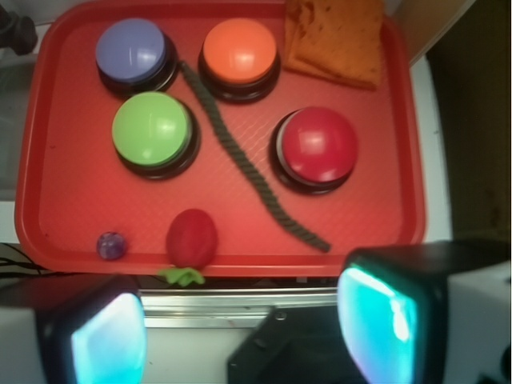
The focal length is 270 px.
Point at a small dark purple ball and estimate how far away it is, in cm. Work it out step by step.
Position in the image: (110, 246)
Edge pixels: (96, 246), (126, 246)
Apparent size = 126 - 96 = 30 px
Physical size ≈ 2.6 cm
Distance from the camera = focal length · physical size / apparent size = 270 · 2.6 / 30 = 23.4 cm
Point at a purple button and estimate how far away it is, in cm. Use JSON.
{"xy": [130, 50], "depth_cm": 25.3}
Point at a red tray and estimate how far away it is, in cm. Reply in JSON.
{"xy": [57, 200], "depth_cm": 26.0}
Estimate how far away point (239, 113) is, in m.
0.28
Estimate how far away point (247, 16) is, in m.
0.30
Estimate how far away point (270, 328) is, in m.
0.22
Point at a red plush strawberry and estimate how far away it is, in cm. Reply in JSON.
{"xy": [191, 238], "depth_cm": 22.3}
